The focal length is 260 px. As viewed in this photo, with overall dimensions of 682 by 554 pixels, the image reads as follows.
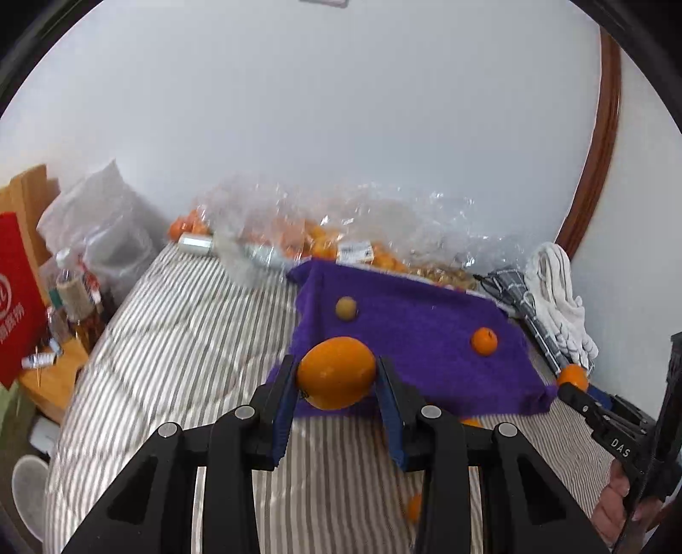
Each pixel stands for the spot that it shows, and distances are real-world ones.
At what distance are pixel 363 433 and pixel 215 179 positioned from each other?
48.5 cm

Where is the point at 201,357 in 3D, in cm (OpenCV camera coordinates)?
(-13.9, 6.3, 23.8)

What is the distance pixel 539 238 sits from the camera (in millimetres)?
567

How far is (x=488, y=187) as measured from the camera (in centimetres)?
48.0

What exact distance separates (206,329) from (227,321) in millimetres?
27

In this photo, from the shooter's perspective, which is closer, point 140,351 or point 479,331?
point 140,351

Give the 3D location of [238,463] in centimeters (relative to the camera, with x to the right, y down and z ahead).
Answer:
(-2.6, 4.4, 5.5)

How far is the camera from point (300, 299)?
315mm

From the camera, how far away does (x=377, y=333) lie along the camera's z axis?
32.7 centimetres

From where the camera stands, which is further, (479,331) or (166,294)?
(479,331)

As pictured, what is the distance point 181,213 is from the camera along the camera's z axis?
1.502 feet

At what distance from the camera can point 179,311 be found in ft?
0.900

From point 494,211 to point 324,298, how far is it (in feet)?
1.537

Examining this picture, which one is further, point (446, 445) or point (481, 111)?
point (481, 111)

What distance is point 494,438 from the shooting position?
63 millimetres

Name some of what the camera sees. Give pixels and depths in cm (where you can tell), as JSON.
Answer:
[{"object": "small mandarin", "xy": [484, 341], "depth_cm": 32.7}, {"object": "red bag", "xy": [17, 298]}, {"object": "purple cloth", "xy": [408, 341], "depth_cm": 33.1}, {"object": "striped bed", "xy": [170, 341], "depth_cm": 23.9}, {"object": "small yellowish fruit", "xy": [345, 307], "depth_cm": 32.0}]

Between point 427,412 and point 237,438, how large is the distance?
0.059 m

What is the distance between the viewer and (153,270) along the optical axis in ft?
1.030
